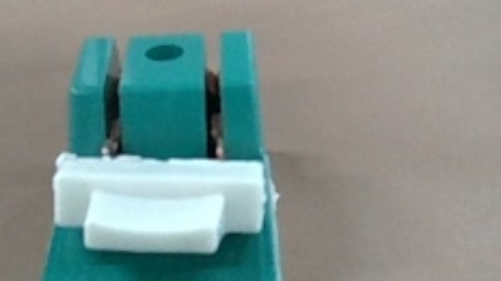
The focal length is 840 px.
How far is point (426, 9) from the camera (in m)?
0.320
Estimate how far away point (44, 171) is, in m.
0.238
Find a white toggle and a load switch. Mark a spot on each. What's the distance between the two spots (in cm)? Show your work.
White toggle: at (160, 202), depth ≈ 16.1 cm
Load switch: at (160, 275), depth ≈ 15.2 cm
Gap across the image ≈ 1.2 cm
Depth gap = 16.1 - 15.2 = 0.9 cm
Straight-line distance = √(gap across the image² + depth gap²) = √(1.2² + 0.9²) = 1.5 cm
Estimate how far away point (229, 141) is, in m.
0.178
